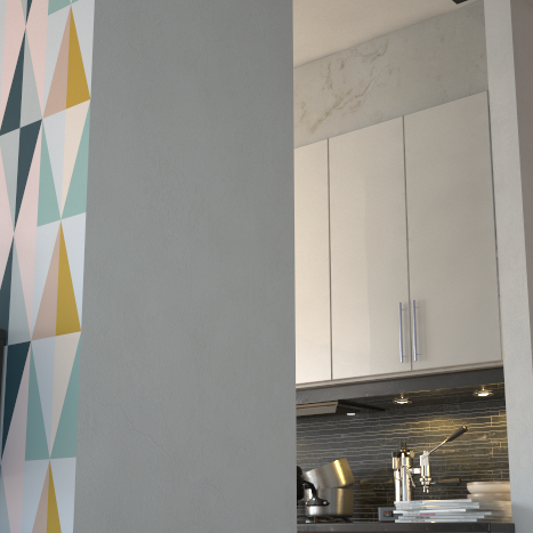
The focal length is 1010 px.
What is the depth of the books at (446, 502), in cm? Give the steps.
Opposite edges: (395, 504), (510, 502)
Actual size ≈ 40.3 cm
Size in pixels = √((510 − 395)² + (504 − 502)²) = 115 px
Depth = focal length × actual size ÷ size in pixels = 1010 × 40.3 ÷ 115 = 353.9 cm
